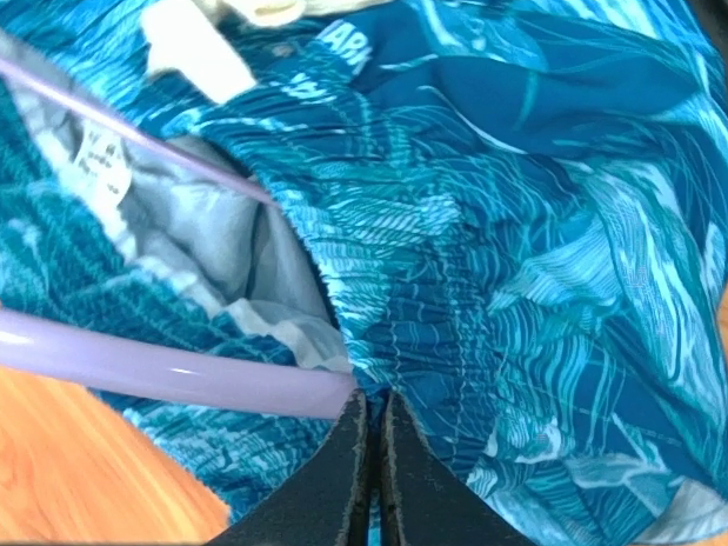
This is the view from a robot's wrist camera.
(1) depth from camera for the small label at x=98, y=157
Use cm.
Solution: 26.6 centimetres.
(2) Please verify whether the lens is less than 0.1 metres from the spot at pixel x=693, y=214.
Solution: no
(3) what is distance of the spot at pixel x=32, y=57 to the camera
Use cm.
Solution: It's about 25.4 centimetres away.
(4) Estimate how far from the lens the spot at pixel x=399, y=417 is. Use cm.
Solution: Its depth is about 12.8 centimetres.
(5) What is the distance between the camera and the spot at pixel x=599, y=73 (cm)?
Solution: The spot at pixel x=599, y=73 sits about 20.2 centimetres away.
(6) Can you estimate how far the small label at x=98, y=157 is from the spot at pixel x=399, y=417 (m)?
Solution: Roughly 0.181 metres.
